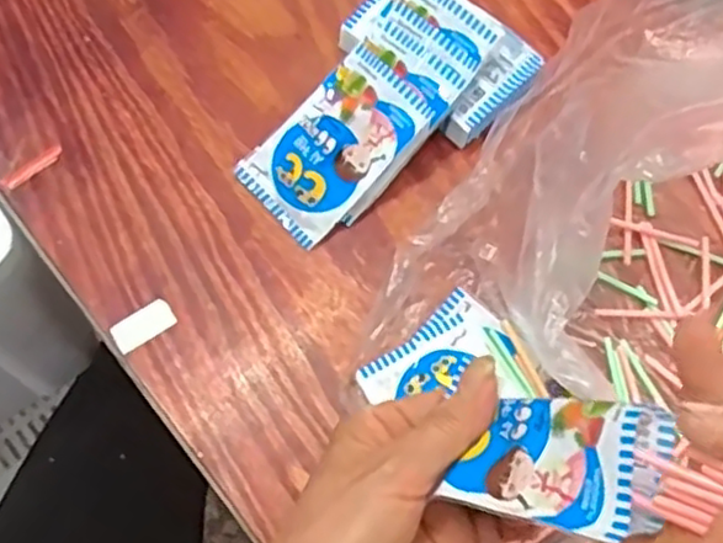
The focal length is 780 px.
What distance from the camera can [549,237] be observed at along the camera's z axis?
1.220ft

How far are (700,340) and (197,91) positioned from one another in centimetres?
34.0

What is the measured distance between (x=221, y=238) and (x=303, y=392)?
9.9cm

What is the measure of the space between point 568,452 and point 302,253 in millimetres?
210

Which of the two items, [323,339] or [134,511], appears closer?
[323,339]

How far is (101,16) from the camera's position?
49.3 centimetres

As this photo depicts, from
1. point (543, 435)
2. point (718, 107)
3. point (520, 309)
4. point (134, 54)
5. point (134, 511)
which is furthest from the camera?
point (134, 511)

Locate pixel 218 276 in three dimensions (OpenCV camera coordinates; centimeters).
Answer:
(-7.8, 0.3, 42.9)

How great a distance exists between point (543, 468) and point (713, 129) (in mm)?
178

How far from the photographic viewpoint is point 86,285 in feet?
1.40

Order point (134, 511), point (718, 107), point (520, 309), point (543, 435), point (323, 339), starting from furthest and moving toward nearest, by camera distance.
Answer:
point (134, 511) > point (323, 339) > point (520, 309) > point (718, 107) > point (543, 435)

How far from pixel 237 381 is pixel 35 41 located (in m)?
0.25

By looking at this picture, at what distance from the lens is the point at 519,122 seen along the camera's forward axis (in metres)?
0.43

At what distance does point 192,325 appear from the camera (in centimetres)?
41.8

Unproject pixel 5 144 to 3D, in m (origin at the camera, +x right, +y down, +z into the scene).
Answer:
(-0.206, -0.074, 0.453)

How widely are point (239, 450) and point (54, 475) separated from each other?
225mm

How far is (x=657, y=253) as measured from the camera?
17.27 inches

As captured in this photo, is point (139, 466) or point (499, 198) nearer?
point (499, 198)

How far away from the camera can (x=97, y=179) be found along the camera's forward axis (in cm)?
45.1

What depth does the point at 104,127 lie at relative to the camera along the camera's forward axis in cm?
46.4

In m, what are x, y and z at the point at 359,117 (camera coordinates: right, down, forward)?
(-0.001, -0.085, 0.433)

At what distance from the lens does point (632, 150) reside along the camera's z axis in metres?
0.34

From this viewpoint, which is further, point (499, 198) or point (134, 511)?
point (134, 511)
